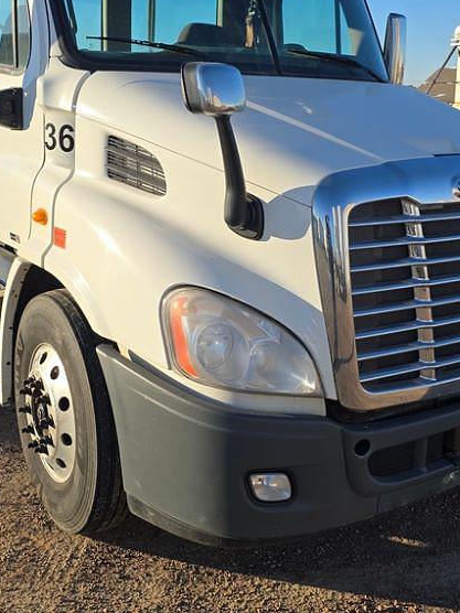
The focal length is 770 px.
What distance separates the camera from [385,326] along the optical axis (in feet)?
8.77

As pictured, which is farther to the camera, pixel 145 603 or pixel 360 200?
pixel 145 603

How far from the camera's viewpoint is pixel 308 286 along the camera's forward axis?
2.56 m

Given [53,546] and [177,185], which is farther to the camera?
[53,546]

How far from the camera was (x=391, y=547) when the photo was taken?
11.4 feet

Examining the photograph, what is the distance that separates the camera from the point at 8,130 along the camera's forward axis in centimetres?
386

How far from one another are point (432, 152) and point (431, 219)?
0.34 m

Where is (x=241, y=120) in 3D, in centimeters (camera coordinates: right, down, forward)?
(4, -72, 293)

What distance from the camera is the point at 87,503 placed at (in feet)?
10.3

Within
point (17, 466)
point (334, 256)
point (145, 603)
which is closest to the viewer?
point (334, 256)

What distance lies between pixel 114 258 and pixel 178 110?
65 centimetres

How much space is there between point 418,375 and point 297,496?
60 centimetres

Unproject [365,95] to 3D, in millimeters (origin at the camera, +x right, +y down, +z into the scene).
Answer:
(636, -991, 3575)

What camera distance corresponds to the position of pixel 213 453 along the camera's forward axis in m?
2.55

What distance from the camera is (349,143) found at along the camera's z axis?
283cm

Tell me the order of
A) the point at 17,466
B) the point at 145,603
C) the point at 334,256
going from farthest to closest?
1. the point at 17,466
2. the point at 145,603
3. the point at 334,256

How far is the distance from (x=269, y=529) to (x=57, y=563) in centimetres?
106

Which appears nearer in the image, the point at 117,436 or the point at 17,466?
the point at 117,436

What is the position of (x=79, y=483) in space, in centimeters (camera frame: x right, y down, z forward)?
(-61, 71, 315)

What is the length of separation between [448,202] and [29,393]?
198 centimetres

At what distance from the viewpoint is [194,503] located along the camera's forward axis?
267 cm

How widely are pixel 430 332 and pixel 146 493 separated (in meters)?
1.16

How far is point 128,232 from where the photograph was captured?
282 cm
